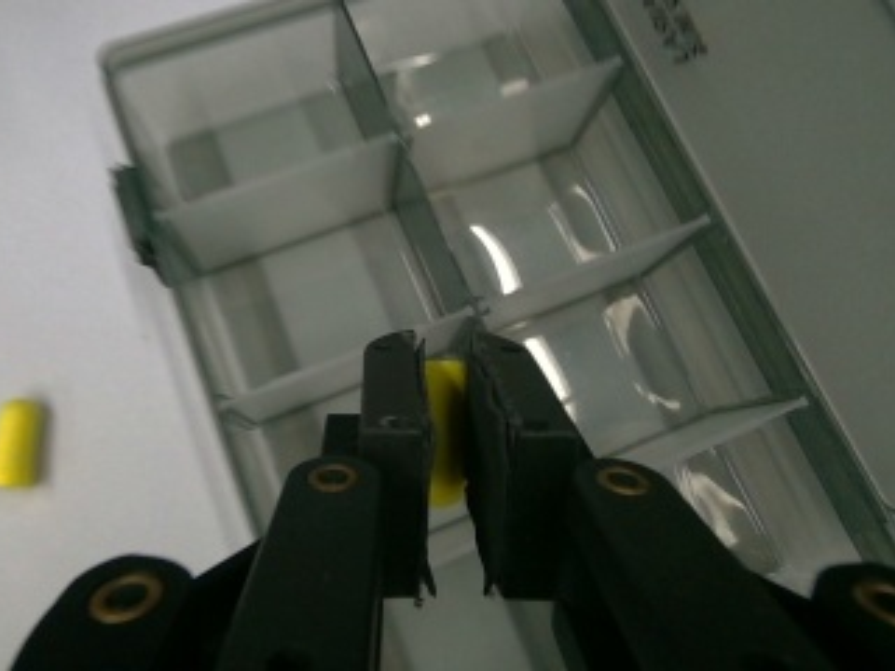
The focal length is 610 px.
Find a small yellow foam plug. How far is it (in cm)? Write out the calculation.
Location: (12, 459)
Edge pixels: (8, 485), (18, 401)
Span in pixels = sqrt((18 - 8)^2 + (485 - 401)^2) = 85 px
Real span: about 2.3 cm
Distance = focal length * real span / span in pixels = 610 * 2.3 / 85 = 16.5 cm
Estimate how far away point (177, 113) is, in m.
0.183
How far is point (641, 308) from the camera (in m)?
0.185
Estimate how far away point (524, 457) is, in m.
0.068
